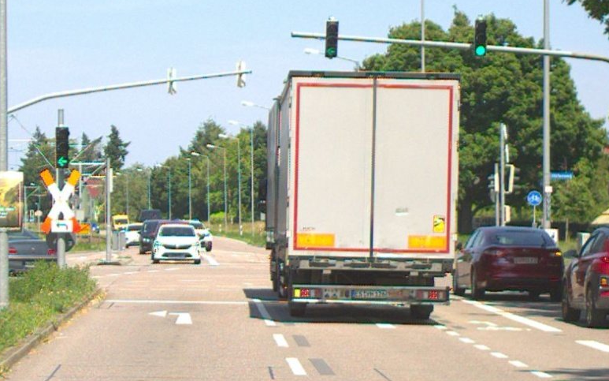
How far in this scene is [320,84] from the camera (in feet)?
131

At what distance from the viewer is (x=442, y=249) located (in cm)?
4015

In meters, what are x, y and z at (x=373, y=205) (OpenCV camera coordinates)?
(1.02, 0.22, 40.18)

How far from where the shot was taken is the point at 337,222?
4017 cm

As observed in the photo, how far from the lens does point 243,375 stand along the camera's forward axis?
26.9 meters

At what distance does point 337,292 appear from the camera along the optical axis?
40202 mm

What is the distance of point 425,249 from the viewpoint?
4015 centimetres

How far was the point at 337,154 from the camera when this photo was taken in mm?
40171

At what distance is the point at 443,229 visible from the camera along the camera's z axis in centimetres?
4018

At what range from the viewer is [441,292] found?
4051 centimetres
